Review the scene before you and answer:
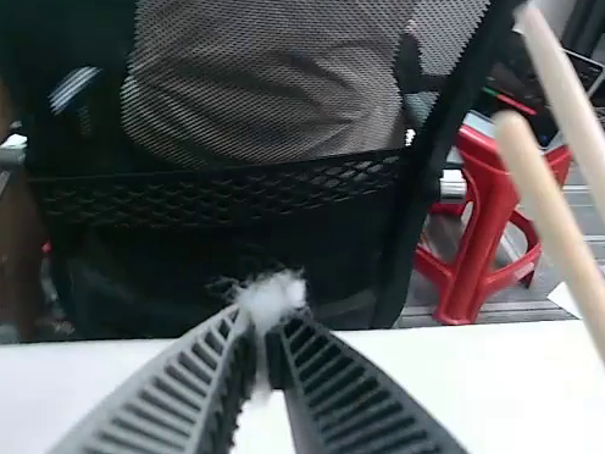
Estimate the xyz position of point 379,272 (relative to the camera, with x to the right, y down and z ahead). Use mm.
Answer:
(95, 56, 682)

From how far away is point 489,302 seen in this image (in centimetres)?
146.9

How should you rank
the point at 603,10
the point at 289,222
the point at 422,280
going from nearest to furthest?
the point at 289,222 → the point at 422,280 → the point at 603,10

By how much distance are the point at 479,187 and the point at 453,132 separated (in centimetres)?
64.6

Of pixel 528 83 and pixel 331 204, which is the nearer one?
pixel 331 204

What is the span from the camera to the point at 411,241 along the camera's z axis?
0.656m

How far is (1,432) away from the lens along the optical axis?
0.279m

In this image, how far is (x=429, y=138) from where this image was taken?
0.565m

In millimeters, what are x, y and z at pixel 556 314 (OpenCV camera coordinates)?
(661, 226, 1462)

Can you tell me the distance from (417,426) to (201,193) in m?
0.472

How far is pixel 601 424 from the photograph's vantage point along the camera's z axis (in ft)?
1.053

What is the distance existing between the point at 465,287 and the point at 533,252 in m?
0.270

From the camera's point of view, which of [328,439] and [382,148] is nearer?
[328,439]

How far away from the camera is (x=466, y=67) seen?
0.505m

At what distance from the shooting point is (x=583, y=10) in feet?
6.634

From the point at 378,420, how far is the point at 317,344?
2.5cm

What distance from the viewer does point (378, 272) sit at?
0.682 m

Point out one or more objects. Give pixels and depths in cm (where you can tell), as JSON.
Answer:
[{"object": "red stool", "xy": [486, 228], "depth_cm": 120.4}, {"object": "mesh chair", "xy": [266, 93]}]
